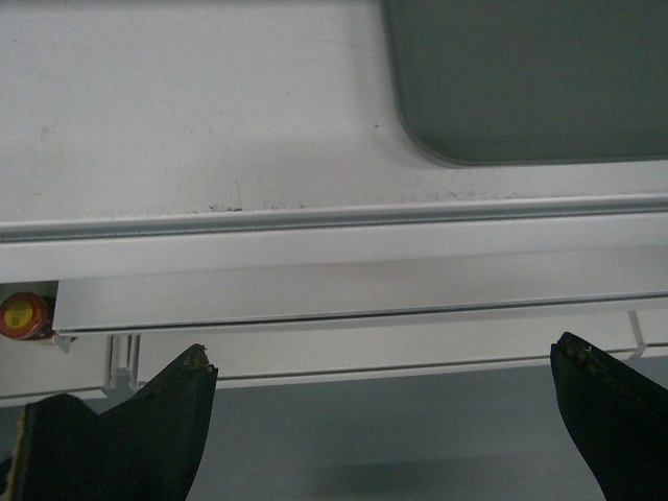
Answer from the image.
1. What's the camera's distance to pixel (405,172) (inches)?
7.7 inches
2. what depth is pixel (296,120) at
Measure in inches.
7.9 inches
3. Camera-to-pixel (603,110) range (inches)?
8.2 inches
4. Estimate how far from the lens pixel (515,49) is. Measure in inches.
8.4 inches
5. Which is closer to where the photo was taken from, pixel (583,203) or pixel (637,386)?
Pixel (637,386)
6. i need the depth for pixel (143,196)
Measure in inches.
7.4 inches
